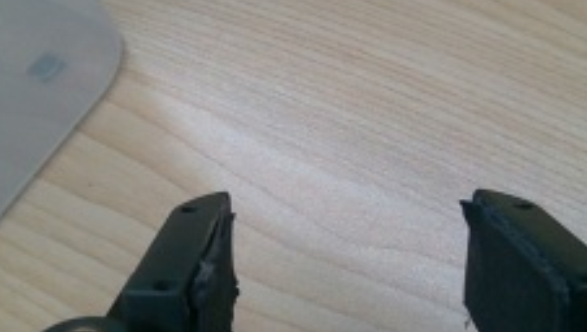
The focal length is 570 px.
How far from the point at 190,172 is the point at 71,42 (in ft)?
0.172

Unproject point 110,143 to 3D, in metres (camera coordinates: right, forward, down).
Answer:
(-0.058, 0.181, -0.007)

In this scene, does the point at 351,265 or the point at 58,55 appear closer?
the point at 351,265

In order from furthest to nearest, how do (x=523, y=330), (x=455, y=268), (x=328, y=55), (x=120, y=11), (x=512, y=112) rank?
(x=120, y=11) > (x=328, y=55) > (x=512, y=112) > (x=455, y=268) > (x=523, y=330)

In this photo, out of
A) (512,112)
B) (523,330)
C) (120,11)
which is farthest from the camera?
(120,11)

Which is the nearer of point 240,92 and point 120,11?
point 240,92

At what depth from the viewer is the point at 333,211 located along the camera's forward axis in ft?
0.515

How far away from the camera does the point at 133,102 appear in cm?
18.8

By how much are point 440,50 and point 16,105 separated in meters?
0.128

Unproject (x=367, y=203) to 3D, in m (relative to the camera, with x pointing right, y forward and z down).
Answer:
(0.021, 0.157, 0.011)

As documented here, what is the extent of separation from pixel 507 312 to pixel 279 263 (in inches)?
3.05

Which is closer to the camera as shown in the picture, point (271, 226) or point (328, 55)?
point (271, 226)

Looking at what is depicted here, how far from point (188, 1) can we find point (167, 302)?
0.162m

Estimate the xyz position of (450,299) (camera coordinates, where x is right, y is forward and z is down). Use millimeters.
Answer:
(40, 139, 34)

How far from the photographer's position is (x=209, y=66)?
0.191 meters

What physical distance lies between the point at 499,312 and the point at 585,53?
0.118m

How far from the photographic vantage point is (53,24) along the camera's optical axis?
16.3 cm

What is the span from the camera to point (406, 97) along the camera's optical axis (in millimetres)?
173

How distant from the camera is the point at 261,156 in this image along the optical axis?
170 millimetres

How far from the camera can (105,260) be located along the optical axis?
0.160 meters

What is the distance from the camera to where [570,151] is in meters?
0.155

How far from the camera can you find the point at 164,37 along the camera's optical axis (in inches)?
7.94

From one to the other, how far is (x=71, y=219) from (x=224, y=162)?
0.049 metres
